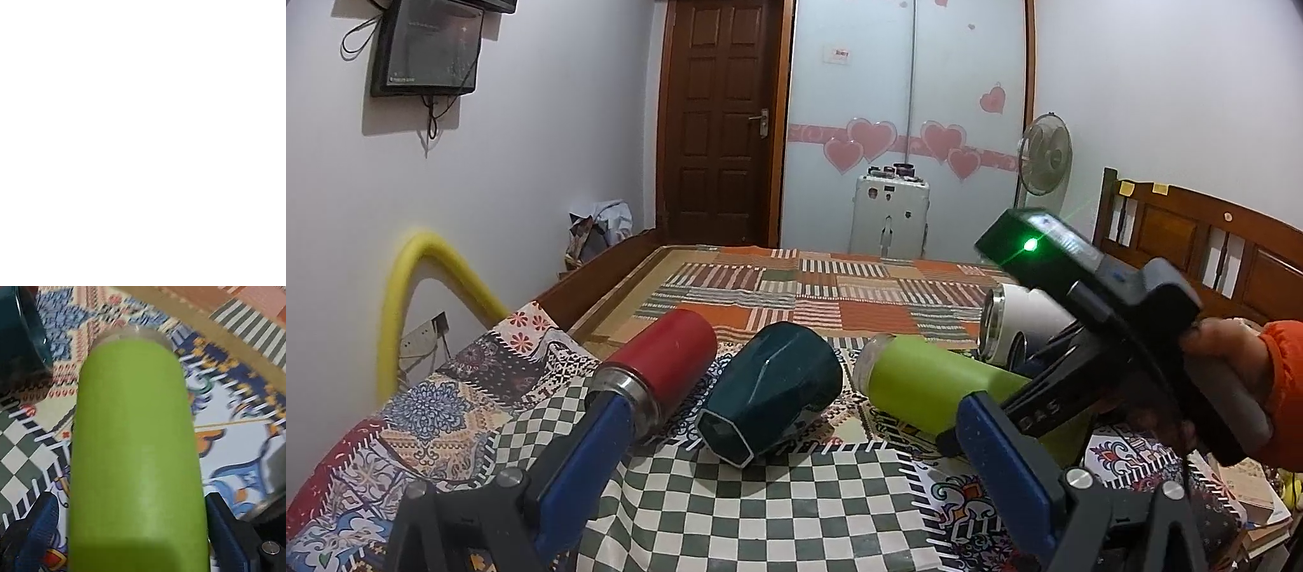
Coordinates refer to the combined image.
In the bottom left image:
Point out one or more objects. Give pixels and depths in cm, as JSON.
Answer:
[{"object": "green cup", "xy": [135, 491], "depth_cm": 8.6}]

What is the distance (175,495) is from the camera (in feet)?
0.293

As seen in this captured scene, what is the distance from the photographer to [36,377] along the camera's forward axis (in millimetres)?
178

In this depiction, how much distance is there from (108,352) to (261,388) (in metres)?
0.134

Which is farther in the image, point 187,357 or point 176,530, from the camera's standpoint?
point 187,357

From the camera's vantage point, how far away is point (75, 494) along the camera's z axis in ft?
0.305

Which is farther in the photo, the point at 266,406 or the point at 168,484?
the point at 266,406

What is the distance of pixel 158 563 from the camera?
7.4cm

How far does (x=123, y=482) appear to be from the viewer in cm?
8.7

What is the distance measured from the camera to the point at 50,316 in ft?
0.685

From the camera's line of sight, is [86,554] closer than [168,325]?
Yes

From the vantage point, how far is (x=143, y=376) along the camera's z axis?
10.9 cm

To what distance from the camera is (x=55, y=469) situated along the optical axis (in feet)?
0.490

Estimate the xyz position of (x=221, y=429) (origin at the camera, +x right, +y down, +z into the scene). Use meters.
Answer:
(0.054, 0.000, 0.170)

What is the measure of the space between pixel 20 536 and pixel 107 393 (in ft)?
0.221

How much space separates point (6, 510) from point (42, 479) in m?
0.032

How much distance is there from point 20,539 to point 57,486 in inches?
2.79

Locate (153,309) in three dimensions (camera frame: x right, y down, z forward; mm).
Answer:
(11, -113, 220)
